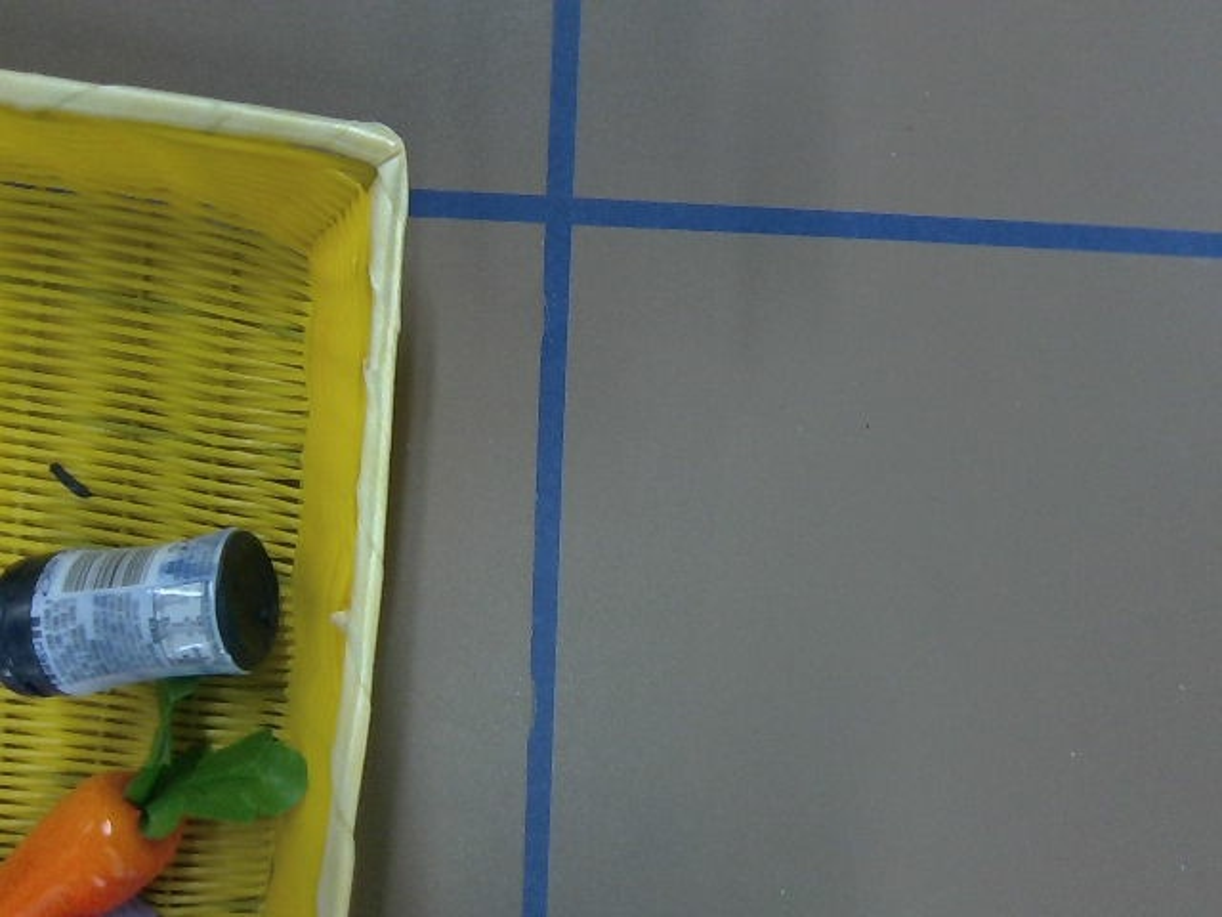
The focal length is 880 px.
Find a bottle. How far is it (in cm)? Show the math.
Position in the image: (96, 619)
Edges: (128, 550), (145, 678)
Size in pixels = sqrt((145 - 128)^2 + (678 - 550)^2) = 129 px
Real size: about 4.2 cm
Distance from the camera = focal length * real size / size in pixels = 880 * 4.2 / 129 = 28.7 cm
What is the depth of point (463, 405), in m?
0.333
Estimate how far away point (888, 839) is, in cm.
36.6
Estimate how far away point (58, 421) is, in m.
0.315
